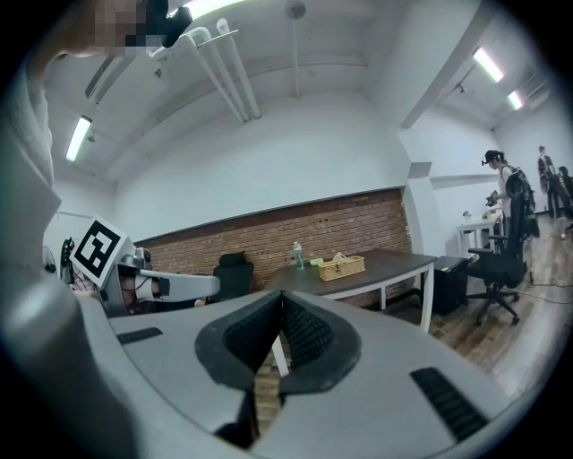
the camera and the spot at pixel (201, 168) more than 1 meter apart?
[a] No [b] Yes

b

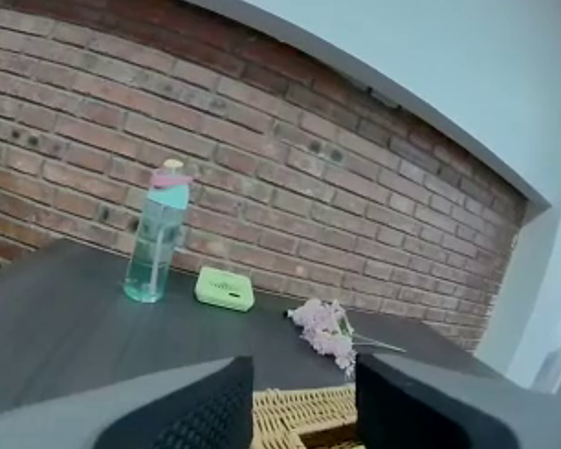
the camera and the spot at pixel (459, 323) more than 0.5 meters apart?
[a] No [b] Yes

b

